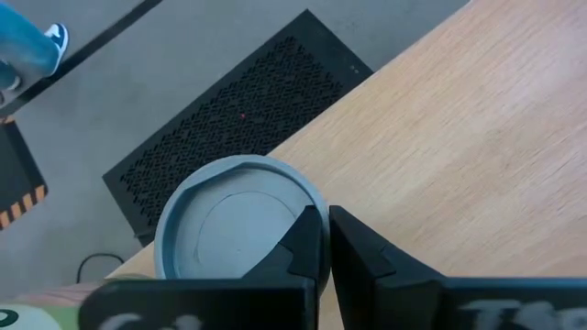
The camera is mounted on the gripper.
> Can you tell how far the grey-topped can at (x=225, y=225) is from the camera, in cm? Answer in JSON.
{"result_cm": 11.5}
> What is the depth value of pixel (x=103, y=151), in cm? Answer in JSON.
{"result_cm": 118.4}
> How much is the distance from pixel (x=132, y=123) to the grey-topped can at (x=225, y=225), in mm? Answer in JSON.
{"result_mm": 1265}
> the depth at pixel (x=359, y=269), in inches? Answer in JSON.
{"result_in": 2.7}
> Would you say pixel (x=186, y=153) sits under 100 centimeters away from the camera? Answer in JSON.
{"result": true}
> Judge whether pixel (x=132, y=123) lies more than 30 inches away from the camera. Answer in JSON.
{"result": true}
